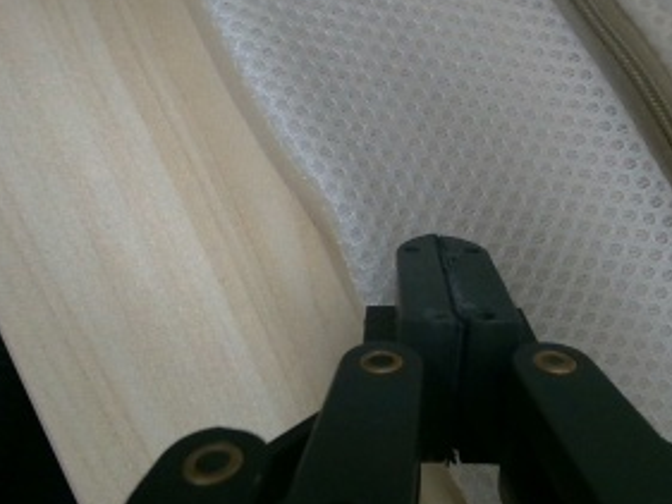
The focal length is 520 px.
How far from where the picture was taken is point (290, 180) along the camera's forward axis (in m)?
0.111

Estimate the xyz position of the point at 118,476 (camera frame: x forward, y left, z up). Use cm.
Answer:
(10.7, 4.2, -4.4)

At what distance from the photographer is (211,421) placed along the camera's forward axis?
10.8 centimetres

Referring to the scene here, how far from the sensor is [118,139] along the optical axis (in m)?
0.116

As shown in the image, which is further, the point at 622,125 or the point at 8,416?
the point at 8,416

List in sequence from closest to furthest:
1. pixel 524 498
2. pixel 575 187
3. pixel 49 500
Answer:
pixel 524 498 < pixel 575 187 < pixel 49 500

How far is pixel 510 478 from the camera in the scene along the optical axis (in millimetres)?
64

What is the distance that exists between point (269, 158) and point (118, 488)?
7.3cm

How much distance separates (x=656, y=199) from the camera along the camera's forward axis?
0.318 feet

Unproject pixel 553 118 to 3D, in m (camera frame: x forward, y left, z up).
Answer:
(0.101, -0.044, 0.027)

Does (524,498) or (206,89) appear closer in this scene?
(524,498)

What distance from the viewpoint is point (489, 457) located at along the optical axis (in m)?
0.069

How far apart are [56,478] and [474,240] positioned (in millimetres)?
111

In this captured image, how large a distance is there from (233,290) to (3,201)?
51 mm

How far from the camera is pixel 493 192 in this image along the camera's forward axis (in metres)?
0.101

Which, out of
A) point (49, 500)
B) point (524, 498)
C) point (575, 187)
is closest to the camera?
point (524, 498)

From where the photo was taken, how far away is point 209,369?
109 mm

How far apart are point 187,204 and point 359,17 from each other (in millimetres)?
53

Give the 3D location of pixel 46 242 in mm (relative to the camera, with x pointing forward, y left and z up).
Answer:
(114, 59, 2)

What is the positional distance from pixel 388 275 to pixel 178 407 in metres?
0.050

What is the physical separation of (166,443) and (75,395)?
0.81 inches

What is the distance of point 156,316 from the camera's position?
111mm

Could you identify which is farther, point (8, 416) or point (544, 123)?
point (8, 416)
